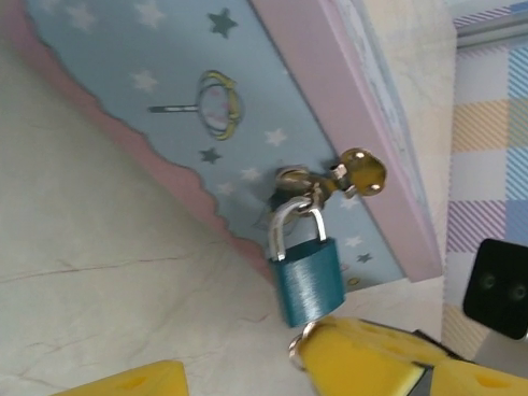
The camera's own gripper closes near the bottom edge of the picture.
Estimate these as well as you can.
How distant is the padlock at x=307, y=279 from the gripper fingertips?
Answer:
~0.05 meters.
